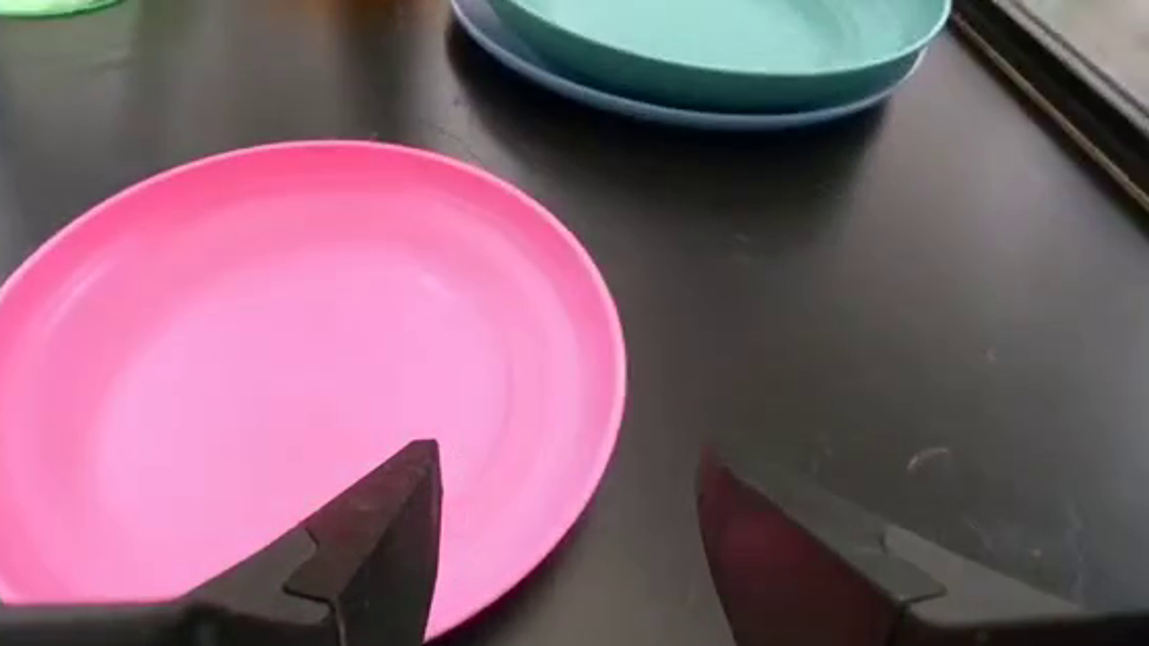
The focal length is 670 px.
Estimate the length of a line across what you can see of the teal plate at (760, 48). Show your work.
Actual size ≈ 17.8 cm
Edge pixels: (541, 56), (914, 56)
Size in pixels = 914 − 541 = 373 px
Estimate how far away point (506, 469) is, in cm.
21.6
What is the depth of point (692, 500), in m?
0.215
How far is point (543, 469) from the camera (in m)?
0.209
